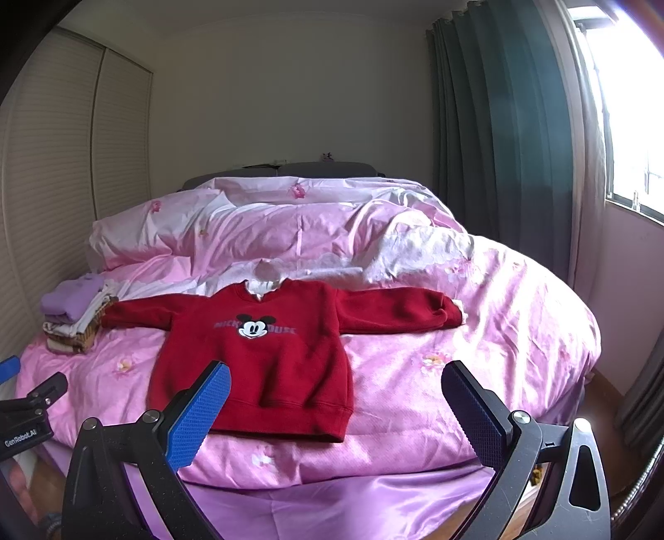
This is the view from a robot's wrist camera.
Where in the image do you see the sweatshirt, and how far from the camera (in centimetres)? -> (266, 353), 42.7 cm
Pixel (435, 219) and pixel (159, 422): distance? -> 90.3 cm
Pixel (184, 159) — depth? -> 200.5 cm
